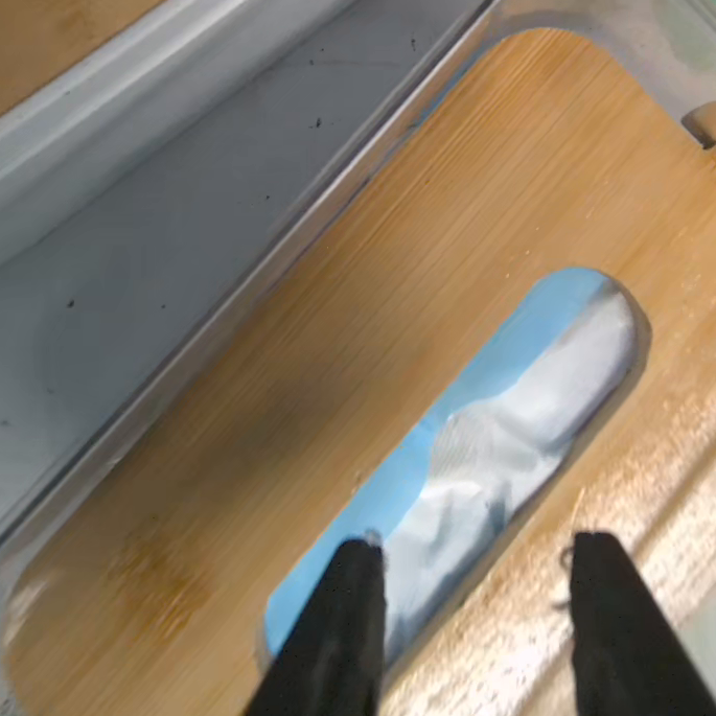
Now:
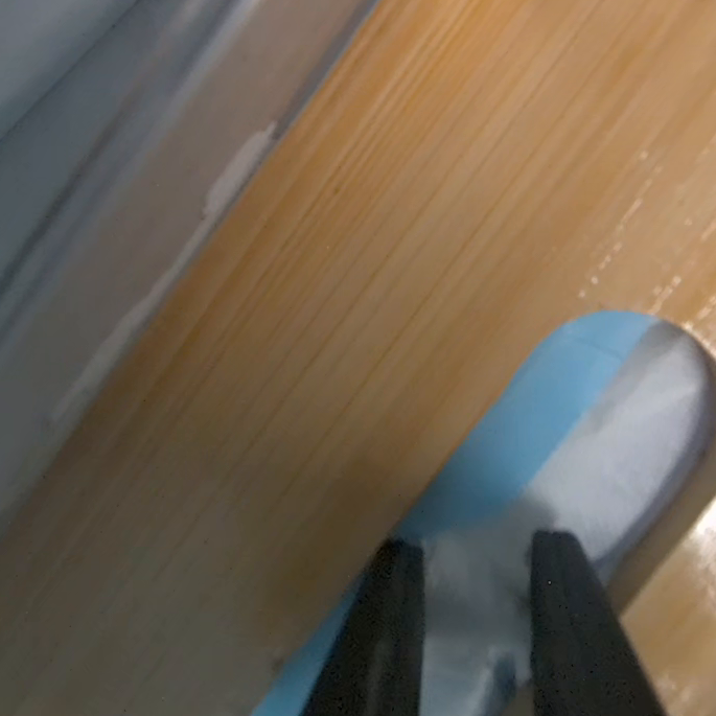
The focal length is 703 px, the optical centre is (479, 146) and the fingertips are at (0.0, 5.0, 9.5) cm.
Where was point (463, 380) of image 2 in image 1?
[490, 302]
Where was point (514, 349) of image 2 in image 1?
[522, 286]
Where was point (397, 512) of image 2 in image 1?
[438, 387]
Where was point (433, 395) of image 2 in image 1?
[471, 310]
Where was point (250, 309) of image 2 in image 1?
[371, 245]
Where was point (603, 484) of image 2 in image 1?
[566, 381]
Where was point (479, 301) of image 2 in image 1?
[505, 252]
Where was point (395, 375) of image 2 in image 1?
[451, 294]
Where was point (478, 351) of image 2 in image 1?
[501, 284]
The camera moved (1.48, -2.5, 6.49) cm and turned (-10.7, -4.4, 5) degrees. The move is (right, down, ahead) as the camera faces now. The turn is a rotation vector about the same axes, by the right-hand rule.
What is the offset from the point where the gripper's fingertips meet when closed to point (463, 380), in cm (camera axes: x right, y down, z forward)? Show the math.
Match in image 1: (490, 302)
Lens distortion: small
Corrected for the turn = (490, 302) rotated by (10.7, 4.4, -5) degrees = (551, 165)
Disparity in y = 165 - 380 = -215 px
Pixels from centre = 165 - 146 = 19 px
Depth = (focal length * move down - pixels from centre * move ahead) / disparity = (703 * (-2.5) - 19 * 6.49) / (-215) = (-1757.5 - 123.31) / (-215) = -1880.81 / (-215) = 8.7 cm
Right of the camera ~ -0.2 cm
Down from the camera ~ 2.7 cm
Offset = (right, down, depth) - fingertips = (-0.2, 2.7, 8.7) - (0.0, 5.0, 9.5) = (-0.2, -2.3, -0.8) cm
Between the fingers? no
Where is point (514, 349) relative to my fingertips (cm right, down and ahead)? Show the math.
Match in image 1: (522, 286)
Lens distortion: small
Corrected for the turn = (522, 286) rotated by (10.7, 4.4, -5) degrees = (582, 147)
Disparity in y = 147 - 349 = -202 px
Pixels from centre = 147 - 146 = 1 px
Depth = (focal length * move down - pixels from centre * move ahead) / disparity = (703 * (-2.5) - 1 * 6.49) / (-202) = (-1757.5 - 6.49) / (-202) = -1763.99 / (-202) = 8.7 cm
Right of the camera = (x - centre x) * depth / focal length = (514 - 479) * 8.7 / 703 = 0.4 cm
Down from the camera = (y - centre y) * depth / focal length = (349 - 146) * 8.7 / 703 = 2.5 cm
Offset = (right, down, depth) - fingertips = (0.4, 2.5, 8.7) - (0.0, 5.0, 9.5) = (0.4, -2.5, -0.8) cm
Between the fingers? no
